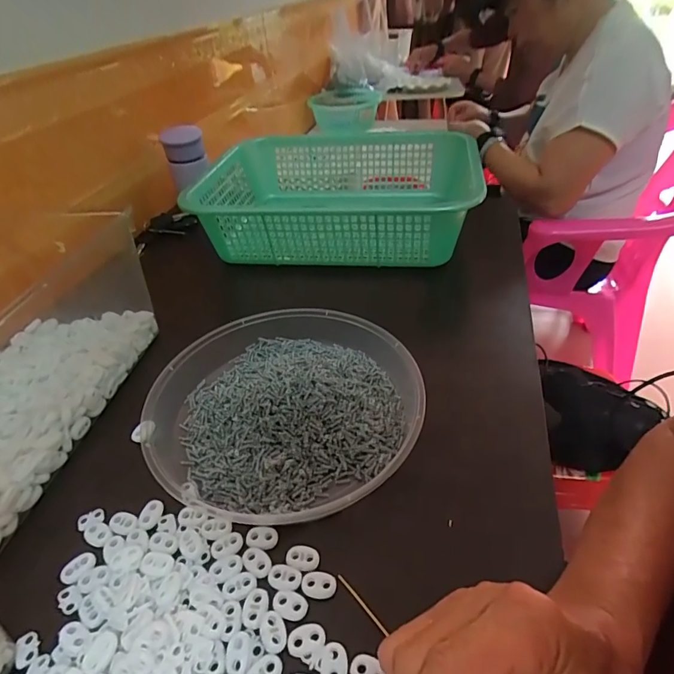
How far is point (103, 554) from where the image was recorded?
31.6cm

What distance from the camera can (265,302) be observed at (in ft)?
2.058

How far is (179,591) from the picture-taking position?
0.286 m

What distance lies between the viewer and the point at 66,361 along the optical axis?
446 millimetres

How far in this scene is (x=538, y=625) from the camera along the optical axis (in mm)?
181

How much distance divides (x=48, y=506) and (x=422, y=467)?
30.2 cm

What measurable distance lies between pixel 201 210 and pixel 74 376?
24.7 centimetres

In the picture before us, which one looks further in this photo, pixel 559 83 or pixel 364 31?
pixel 364 31

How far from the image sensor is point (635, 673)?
196 millimetres

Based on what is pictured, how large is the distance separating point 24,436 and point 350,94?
1.575 m

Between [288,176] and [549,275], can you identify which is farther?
[549,275]

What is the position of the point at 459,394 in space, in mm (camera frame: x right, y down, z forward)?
(116, 55, 418)

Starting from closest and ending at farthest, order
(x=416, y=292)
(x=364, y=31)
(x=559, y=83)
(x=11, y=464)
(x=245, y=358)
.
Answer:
(x=11, y=464), (x=245, y=358), (x=416, y=292), (x=559, y=83), (x=364, y=31)

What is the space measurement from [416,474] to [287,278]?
0.346 meters

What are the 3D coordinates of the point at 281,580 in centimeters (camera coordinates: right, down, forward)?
(-3.7, 16.1, 29.2)

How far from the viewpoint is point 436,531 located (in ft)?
1.074

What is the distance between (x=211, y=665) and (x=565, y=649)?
0.643ft

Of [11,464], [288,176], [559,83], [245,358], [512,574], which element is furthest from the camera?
[559,83]

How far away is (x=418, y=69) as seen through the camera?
196.9cm

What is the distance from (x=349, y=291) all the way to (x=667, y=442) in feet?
1.210

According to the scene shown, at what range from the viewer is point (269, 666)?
25.6 centimetres

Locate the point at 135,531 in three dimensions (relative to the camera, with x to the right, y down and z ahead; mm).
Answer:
(-149, 144, 327)
